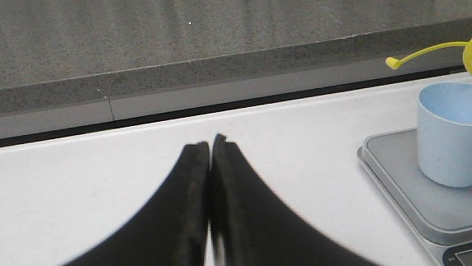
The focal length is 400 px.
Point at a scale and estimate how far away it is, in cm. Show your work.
Position in the image: (436, 211)
Edges: (406, 223), (454, 188)
Size in pixels = sqrt((454 - 406)^2 + (223 - 188)^2) = 59 px
Actual size: about 5.8 cm
Distance from the camera = focal length * actual size / size in pixels = 400 * 5.8 / 59 = 39.3 cm
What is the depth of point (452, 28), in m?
0.608
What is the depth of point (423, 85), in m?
0.636
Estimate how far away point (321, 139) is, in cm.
54.3
